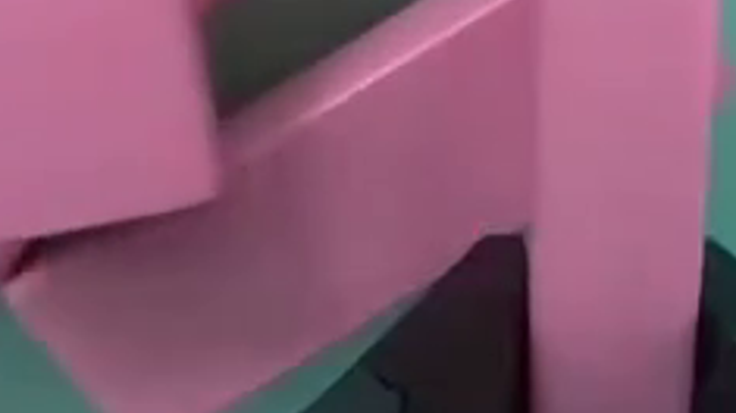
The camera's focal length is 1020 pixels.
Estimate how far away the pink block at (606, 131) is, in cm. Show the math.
True span ≈ 1.3 cm
Edge pixels: (537, 129), (709, 135)
Apparent span = √((709 - 537)² + (135 - 129)²) = 172 px
Depth = focal length · true span / apparent span = 1020 · 1.3 / 172 = 7.7 cm
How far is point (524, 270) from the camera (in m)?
0.095
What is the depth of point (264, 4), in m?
0.112
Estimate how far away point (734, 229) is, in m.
0.137
